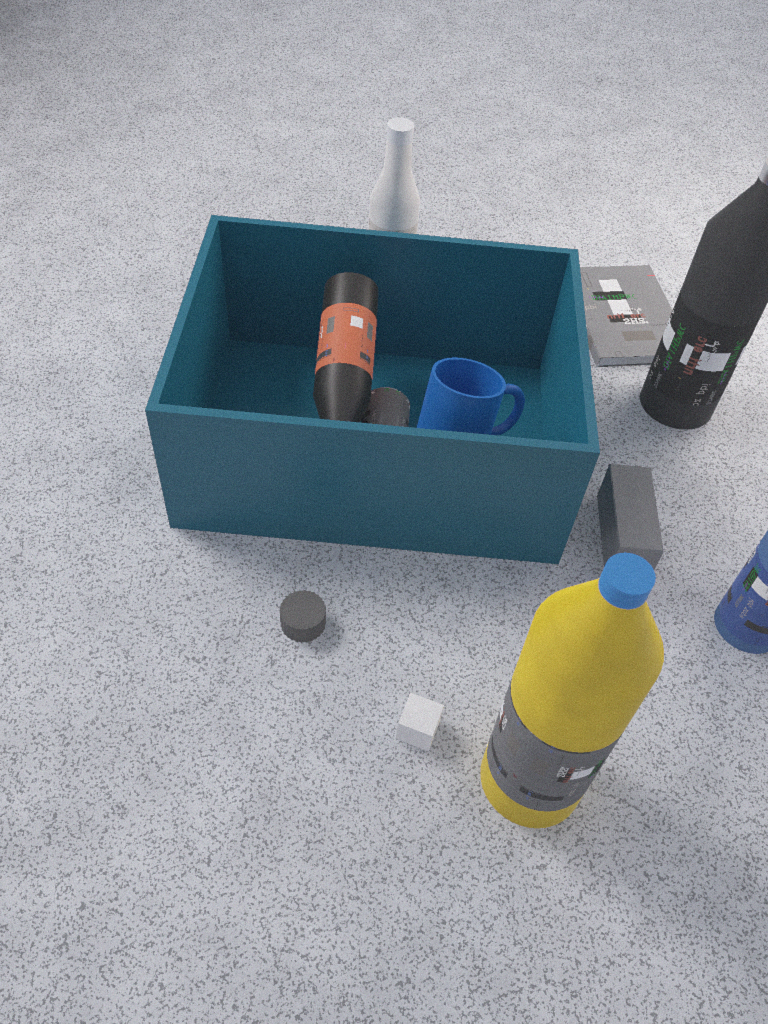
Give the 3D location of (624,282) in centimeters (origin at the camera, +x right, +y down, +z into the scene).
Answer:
(32.2, -30.7, 118.7)

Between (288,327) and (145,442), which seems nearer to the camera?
(145,442)

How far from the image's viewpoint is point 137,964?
65.9 cm

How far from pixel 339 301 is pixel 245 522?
0.254 meters

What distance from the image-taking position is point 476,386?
873 mm

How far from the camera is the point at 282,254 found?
3.233 feet

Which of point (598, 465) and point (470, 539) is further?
point (598, 465)

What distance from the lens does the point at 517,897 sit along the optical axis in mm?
704

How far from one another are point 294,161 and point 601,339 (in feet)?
1.874

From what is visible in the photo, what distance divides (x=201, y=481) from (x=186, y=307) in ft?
0.565

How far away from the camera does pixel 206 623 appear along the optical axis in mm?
842

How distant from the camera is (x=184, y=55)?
1.542 m

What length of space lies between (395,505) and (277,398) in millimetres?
255

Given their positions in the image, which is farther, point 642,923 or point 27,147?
point 27,147

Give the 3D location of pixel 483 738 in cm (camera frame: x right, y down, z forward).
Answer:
(8.8, 20.1, 78.6)

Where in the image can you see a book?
[623,314]

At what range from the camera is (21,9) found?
161.4cm

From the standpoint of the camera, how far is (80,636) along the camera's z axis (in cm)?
82.6

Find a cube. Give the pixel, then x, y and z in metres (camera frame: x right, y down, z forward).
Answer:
[419,721], at (0.030, 0.179, 0.759)
